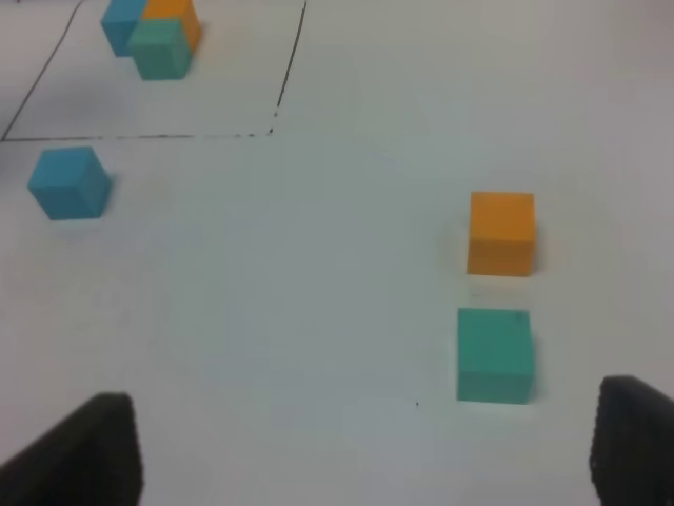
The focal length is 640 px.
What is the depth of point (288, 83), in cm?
58.9
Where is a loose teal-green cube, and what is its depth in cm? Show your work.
Position in the image: (494, 354)
Opposite edges: (496, 309), (496, 402)
Span in the image = 402 − 309 = 93 px
Physical span ≈ 5.3 cm
Depth = focal length × physical span ÷ span in the image = 640 × 5.3 ÷ 93 = 36.5 cm
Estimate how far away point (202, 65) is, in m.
0.619
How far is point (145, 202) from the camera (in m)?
0.508
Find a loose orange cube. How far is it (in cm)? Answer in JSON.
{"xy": [501, 231], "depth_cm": 40.8}
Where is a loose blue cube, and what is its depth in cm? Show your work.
Position in the image: (70, 181)
Opposite edges: (68, 148), (71, 218)
Span in the image = √((71 − 68)² + (218 − 148)²) = 70 px
Physical span ≈ 5.4 cm
Depth = focal length × physical span ÷ span in the image = 640 × 5.4 ÷ 70 = 49.4 cm
